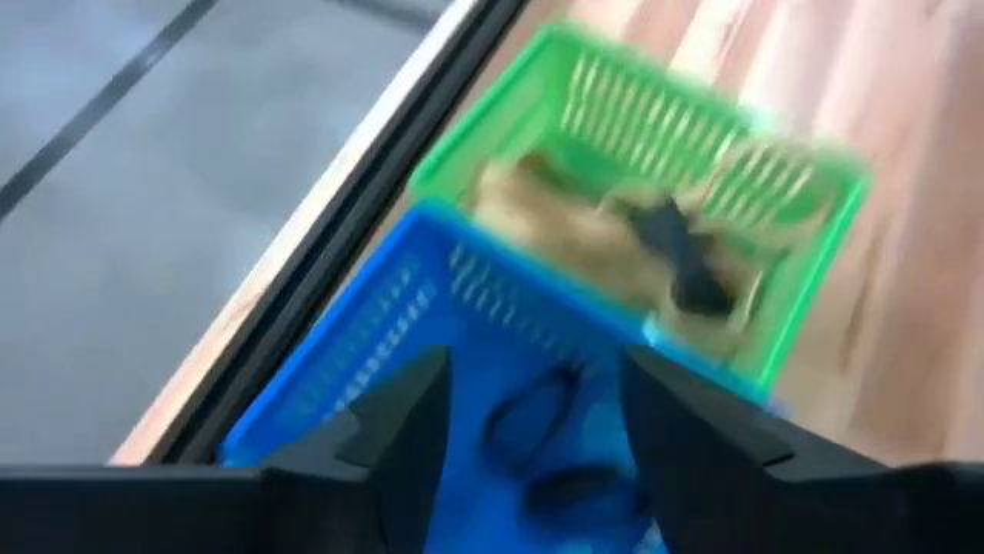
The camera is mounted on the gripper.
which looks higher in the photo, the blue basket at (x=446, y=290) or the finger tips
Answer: the blue basket at (x=446, y=290)
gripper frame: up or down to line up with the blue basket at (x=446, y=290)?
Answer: down
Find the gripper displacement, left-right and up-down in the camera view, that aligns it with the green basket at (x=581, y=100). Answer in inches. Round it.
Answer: 1 to the right; 2 up
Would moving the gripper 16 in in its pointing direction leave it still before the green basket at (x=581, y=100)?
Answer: nope
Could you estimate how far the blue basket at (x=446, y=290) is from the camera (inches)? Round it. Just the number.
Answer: 9
